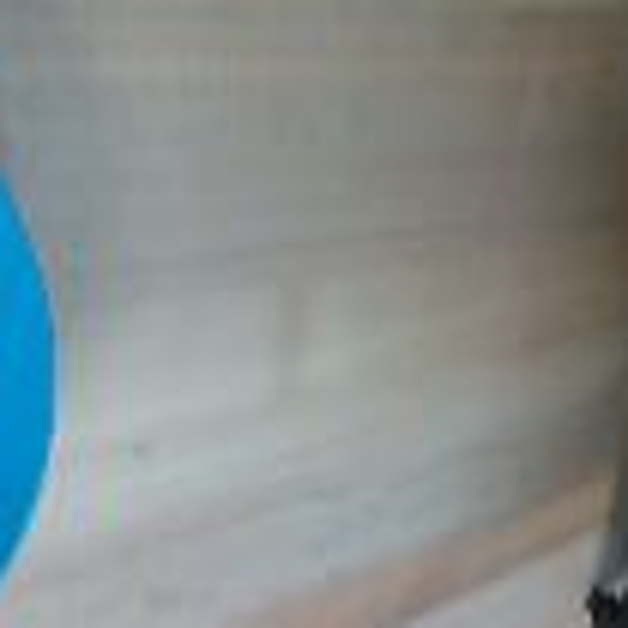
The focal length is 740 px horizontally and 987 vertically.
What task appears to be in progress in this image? Unclear from this view
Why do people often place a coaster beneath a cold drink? A coaster protects the surface beneath from moisture that forms on the outside of the glass.
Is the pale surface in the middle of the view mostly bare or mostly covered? Mostly bare
Could you estimate how far the point at (431, 467) is from the camera? Reply in plain English. In this image, the depth of the point at (431, 467) is roughly 12.8 inches.
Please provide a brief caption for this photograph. Blue curved object on pale wood
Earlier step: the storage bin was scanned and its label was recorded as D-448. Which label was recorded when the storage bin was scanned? The recorded label was D-448.
